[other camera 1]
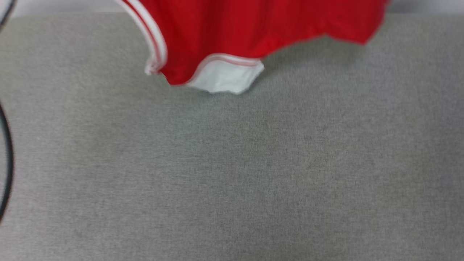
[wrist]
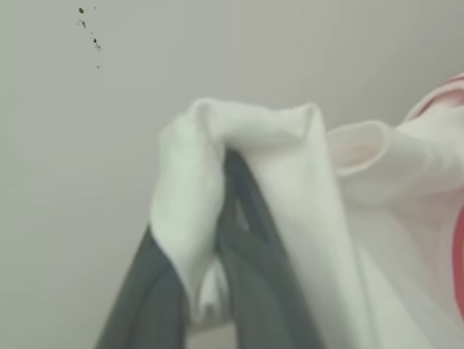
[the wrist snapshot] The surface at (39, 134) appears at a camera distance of 34.5 cm.
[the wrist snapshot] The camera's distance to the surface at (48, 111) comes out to 34.5 cm.
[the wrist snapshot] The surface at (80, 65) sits 34.6 cm from the camera.
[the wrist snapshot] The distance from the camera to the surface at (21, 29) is 33.1 cm.
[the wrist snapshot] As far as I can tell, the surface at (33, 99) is 34.0 cm from the camera.
